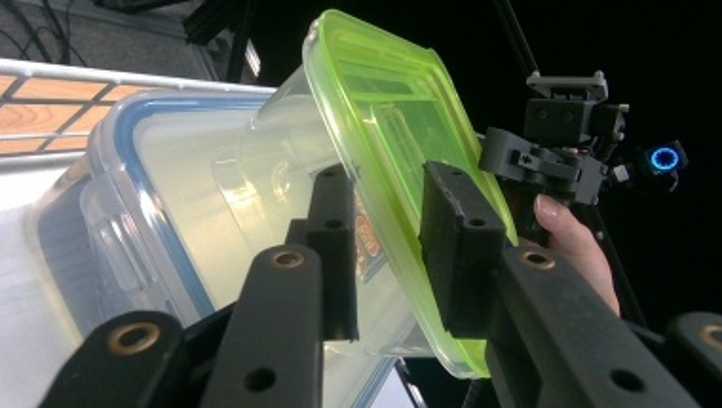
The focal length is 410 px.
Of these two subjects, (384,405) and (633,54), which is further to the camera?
(633,54)

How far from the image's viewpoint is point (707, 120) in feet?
3.488

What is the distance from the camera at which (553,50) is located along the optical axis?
117.9cm

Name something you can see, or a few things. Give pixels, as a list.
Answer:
- blue-trimmed box (120, 198)

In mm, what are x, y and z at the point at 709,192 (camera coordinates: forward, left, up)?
(1081, -920, 30)

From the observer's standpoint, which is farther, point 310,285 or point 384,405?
point 384,405

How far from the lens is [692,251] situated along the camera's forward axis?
1111mm

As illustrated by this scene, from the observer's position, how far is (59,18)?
105.6 centimetres

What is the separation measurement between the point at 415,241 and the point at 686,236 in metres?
1.328

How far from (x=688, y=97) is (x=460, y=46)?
2.043 feet

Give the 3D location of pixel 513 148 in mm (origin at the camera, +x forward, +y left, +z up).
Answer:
(237, -88, 32)

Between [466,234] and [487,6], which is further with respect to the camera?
[487,6]

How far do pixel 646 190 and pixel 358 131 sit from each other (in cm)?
129.5

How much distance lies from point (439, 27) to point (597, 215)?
0.730 m

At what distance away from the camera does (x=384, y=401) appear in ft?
1.996

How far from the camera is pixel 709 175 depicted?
1076mm

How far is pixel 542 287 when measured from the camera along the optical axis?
0.210 ft

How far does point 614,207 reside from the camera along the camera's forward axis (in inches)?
45.99
